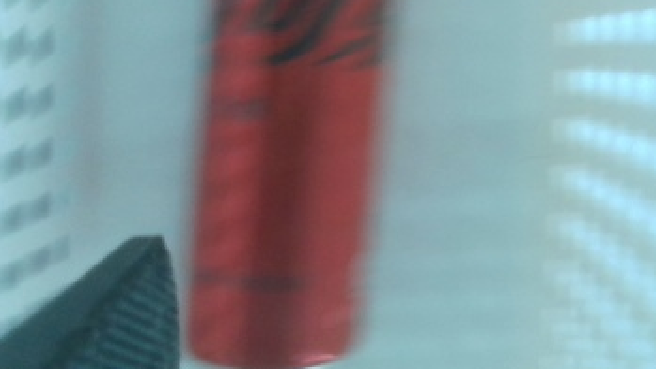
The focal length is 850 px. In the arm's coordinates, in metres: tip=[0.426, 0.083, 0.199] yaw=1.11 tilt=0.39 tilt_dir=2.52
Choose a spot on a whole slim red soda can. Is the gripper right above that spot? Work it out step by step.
Whole slim red soda can: pixel (288, 102)
Where the gripper would land: (400, 185)
Error right in the image ≈ -0.029 m
Error up in the image ≈ 0.027 m
Image right, in the arm's axes = (cos(yaw), sin(yaw)) = (cos(1.11), sin(1.11)) = (0.445, 0.896)
Image up, in the arm's axes = (-sin(yaw), cos(yaw)) = (-0.896, 0.445)
Move = error right × image right + error up × image up = -0.029 × (0.445, 0.896) + 0.027 × (-0.896, 0.445) = (-0.037, -0.014) m
Target = tip + move = (0.426, 0.083) + (-0.037, -0.014) = (0.389, 0.069) m
Length of the move = √((-0.037)² + (-0.014)²) = 0.040 m
Lined up (within 0.02 m)? 0.040 ≥ 0.02, so no
